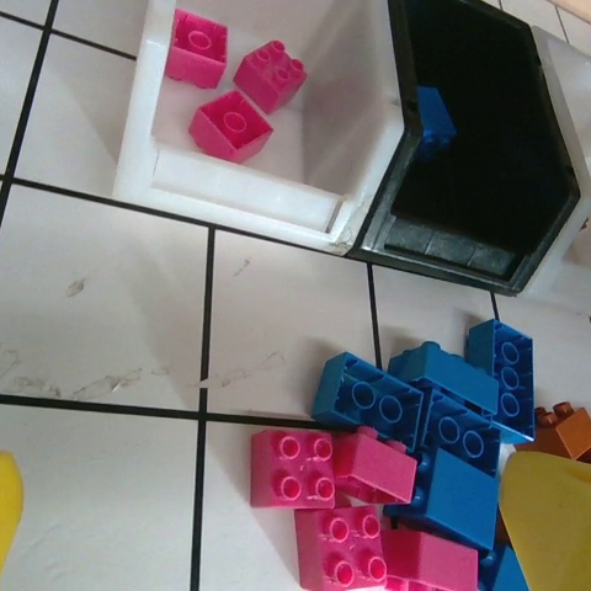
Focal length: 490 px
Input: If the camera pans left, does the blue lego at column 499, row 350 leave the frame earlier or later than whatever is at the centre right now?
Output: Earlier.
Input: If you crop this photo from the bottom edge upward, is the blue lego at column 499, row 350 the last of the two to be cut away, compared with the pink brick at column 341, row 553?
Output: Yes.
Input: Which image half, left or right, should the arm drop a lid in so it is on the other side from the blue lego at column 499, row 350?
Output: Left.
